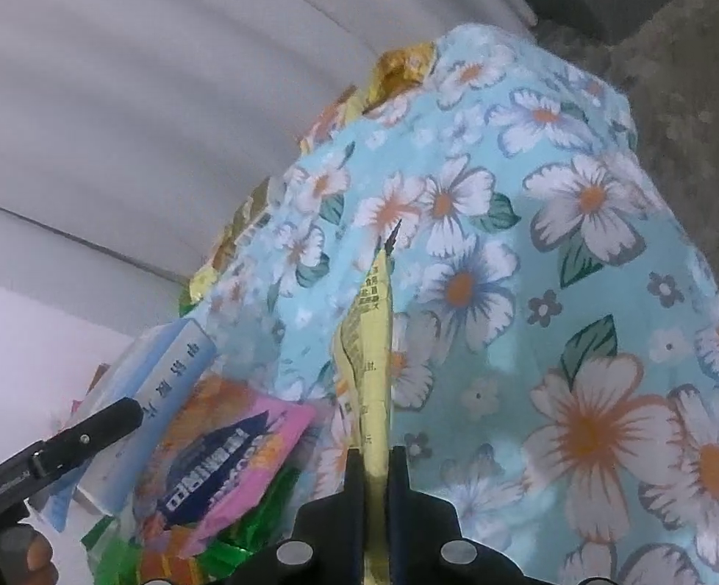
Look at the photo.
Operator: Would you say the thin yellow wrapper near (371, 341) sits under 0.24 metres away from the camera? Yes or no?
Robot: Yes
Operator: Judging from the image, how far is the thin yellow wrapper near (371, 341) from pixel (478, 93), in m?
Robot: 0.222
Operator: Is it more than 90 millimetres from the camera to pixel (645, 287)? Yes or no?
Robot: Yes
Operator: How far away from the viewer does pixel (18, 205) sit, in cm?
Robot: 99.0
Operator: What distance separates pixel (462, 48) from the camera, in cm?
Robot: 32.7
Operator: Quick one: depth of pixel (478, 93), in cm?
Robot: 27.3
